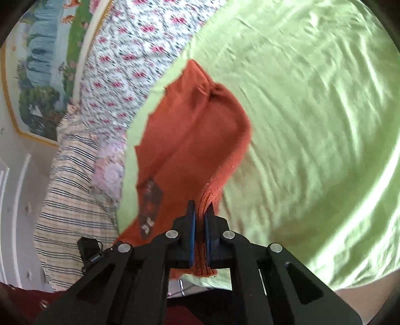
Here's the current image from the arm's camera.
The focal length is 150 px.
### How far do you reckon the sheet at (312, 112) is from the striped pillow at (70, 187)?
99.3 centimeters

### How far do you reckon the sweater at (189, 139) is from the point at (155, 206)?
19.6 centimeters

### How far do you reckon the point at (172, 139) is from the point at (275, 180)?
31.0 centimeters

